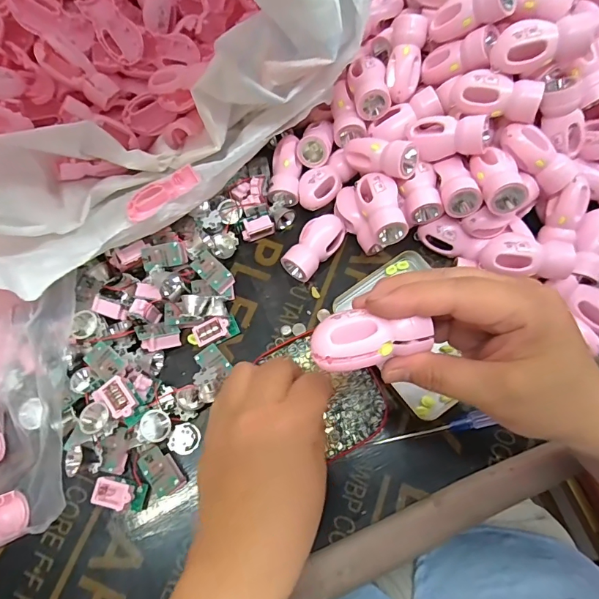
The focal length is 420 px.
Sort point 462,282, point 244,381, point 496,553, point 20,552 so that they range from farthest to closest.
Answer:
1. point 496,553
2. point 20,552
3. point 244,381
4. point 462,282

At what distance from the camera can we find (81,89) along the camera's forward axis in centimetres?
35.6

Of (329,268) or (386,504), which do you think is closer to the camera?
(386,504)

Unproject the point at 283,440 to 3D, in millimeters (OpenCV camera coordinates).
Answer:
(-9, 81, 239)

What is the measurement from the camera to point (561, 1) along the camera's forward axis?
0.32m

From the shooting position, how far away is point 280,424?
240 millimetres

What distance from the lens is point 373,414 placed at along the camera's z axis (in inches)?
13.19

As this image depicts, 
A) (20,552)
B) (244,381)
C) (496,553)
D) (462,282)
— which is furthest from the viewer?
(496,553)

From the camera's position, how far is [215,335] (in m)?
0.35

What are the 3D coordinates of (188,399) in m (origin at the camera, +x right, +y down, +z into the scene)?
(-0.089, 0.081, 0.337)

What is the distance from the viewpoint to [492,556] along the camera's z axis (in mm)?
347

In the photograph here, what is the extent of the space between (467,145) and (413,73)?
0.09 meters

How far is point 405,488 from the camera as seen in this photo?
0.32 metres

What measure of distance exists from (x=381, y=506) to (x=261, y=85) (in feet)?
1.12

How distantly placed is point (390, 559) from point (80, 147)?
404 millimetres

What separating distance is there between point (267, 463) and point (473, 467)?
18.5 centimetres

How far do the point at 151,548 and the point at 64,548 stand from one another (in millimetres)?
65

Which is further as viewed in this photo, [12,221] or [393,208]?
[393,208]

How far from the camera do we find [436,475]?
1.070 ft

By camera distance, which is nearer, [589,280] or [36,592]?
[36,592]

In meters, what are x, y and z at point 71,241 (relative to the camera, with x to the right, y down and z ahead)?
(-0.194, -0.050, 0.357)

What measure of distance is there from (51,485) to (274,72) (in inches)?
13.91

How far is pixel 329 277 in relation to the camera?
0.38m
